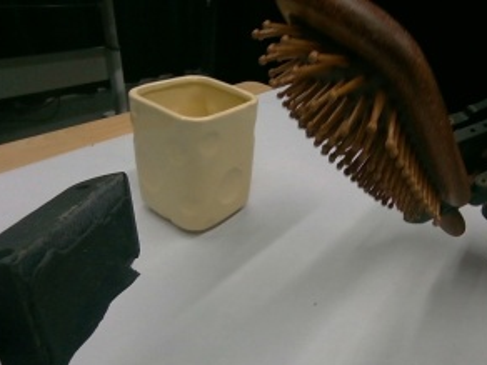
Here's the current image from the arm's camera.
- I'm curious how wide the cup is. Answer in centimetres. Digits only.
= 9.6
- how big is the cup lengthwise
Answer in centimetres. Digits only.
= 13.9
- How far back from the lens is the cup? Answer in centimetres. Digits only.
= 28.9
